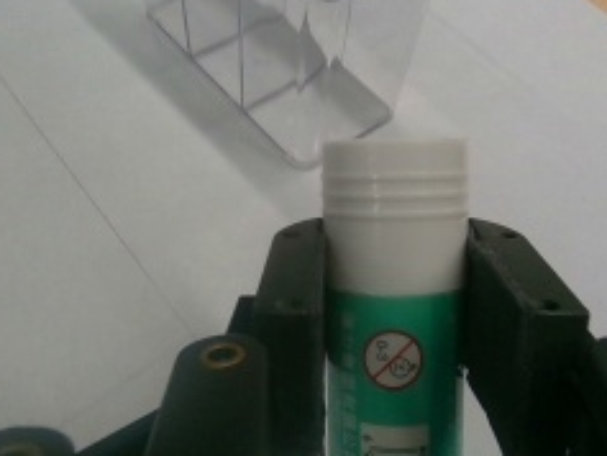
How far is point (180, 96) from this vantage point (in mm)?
262

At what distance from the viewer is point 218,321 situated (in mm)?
209

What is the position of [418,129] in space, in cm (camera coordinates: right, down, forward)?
(5.5, -4.7, 26.3)

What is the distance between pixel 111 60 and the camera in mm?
270

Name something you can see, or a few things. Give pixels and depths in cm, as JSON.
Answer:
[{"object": "organiser", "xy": [295, 44], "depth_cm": 19.6}, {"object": "glue stick", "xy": [395, 301], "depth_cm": 8.3}]

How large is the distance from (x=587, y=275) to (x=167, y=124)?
19.5cm

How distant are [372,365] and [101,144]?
7.70 inches

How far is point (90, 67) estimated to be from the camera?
26.7cm

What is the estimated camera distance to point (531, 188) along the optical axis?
9.88 inches

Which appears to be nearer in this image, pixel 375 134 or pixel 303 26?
pixel 303 26

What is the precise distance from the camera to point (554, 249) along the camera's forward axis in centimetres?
23.5

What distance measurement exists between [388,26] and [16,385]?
7.07 inches

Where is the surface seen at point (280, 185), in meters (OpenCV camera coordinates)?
(-0.009, -0.018, 0.241)

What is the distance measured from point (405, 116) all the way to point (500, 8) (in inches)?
4.29

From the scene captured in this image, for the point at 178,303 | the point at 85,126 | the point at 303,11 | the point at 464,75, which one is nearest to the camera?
the point at 303,11

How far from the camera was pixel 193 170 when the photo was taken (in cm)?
24.2

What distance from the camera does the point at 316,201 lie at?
239 millimetres

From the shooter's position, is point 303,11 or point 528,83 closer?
point 303,11
